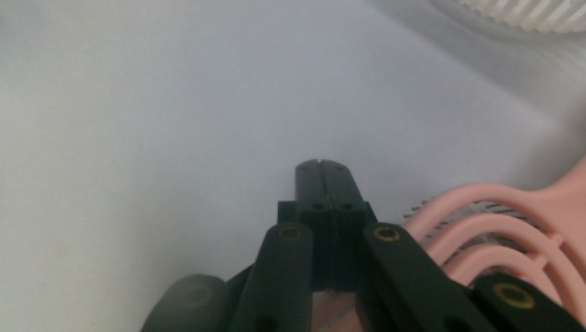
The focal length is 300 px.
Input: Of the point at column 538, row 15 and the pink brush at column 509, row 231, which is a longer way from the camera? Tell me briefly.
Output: The more distant is the point at column 538, row 15.
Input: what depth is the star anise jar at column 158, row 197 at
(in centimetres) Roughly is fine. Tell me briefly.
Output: No star anise jar in view, so I can't say.
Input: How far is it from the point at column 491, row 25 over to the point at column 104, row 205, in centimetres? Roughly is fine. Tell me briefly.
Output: About 20 centimetres apart.
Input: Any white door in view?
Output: no
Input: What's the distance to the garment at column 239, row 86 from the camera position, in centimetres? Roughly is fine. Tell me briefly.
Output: I can't see the garment here.
